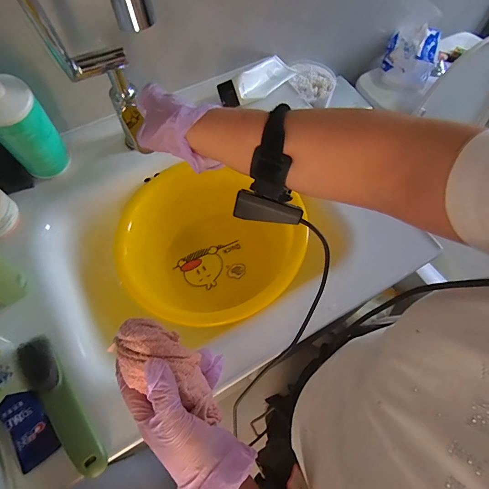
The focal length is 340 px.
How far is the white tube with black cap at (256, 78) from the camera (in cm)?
61.5
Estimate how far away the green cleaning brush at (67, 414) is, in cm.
37.7
